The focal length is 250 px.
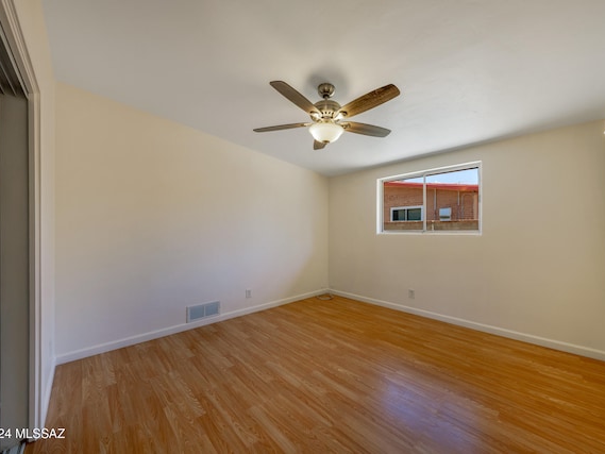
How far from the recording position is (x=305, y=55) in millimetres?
1830

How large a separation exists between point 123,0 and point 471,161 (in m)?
3.61

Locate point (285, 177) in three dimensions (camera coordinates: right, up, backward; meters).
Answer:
(-0.27, 0.84, -4.25)

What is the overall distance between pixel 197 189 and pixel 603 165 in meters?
4.33

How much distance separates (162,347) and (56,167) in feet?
6.73

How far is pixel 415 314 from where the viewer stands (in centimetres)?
362

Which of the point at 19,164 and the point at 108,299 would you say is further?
the point at 108,299

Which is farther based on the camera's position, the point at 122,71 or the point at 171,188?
the point at 171,188

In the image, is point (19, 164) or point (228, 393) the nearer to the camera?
point (19, 164)

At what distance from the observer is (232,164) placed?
3622mm

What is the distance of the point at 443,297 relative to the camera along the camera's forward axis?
131 inches

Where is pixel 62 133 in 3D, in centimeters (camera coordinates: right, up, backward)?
(-229, 89, -251)

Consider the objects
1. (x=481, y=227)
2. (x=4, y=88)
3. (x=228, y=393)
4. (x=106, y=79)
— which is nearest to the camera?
(x=4, y=88)

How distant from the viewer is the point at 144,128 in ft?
9.66

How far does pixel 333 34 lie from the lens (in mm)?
1635

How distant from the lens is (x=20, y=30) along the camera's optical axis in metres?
1.22

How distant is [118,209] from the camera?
9.15ft

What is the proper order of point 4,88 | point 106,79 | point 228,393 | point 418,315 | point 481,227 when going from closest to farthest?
point 4,88 → point 228,393 → point 106,79 → point 481,227 → point 418,315

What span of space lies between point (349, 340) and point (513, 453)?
5.31ft

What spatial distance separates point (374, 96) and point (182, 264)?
2844 millimetres

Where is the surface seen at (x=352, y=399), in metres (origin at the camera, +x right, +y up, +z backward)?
(0.38, -1.30, -1.88)

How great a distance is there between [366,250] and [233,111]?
2934 millimetres

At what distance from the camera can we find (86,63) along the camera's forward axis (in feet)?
7.23
